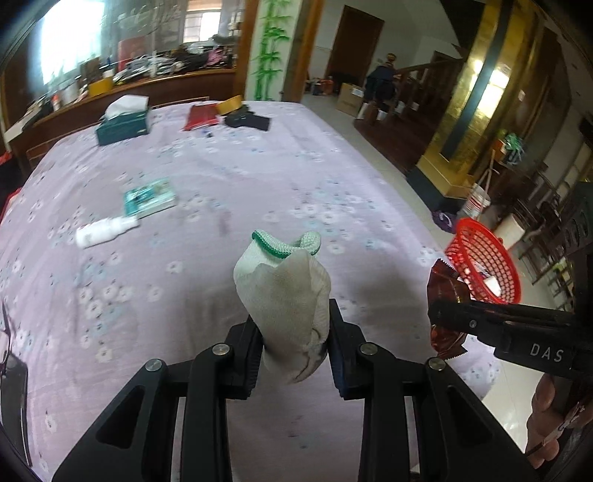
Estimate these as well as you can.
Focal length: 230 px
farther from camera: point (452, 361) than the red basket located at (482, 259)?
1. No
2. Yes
1.
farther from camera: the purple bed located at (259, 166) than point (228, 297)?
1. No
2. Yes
2.
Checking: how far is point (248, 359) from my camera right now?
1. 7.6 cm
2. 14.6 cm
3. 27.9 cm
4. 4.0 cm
1.
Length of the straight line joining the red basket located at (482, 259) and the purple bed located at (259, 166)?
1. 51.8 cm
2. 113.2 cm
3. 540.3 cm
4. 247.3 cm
1.
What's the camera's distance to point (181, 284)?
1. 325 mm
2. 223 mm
2.
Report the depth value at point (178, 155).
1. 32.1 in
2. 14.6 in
2.
